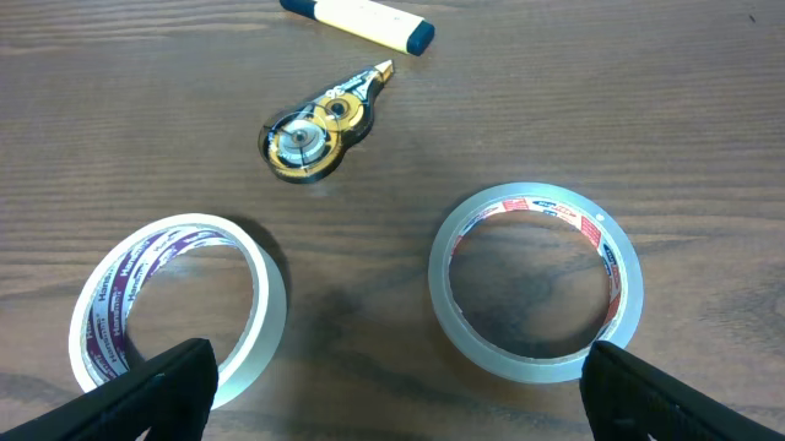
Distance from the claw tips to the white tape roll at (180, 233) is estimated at 6 in.
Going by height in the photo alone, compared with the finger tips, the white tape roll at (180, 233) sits higher.
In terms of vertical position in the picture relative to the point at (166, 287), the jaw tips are further down.
